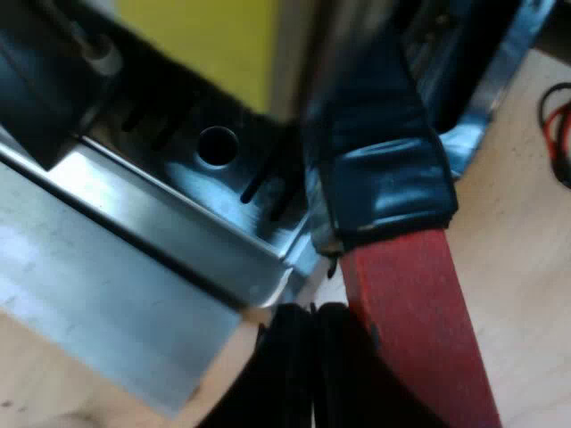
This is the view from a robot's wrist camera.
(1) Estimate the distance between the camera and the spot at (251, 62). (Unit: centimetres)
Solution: 6.2 centimeters
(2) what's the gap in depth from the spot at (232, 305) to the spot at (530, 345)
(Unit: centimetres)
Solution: 6.1 centimeters
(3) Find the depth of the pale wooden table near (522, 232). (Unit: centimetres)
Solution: 31.8 centimeters
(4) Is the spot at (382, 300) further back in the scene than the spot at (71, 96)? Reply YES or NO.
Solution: NO
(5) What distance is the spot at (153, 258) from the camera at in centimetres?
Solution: 24.2 centimeters
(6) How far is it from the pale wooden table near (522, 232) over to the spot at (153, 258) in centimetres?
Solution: 21.0 centimeters
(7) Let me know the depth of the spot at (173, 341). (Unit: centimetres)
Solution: 23.3 centimeters
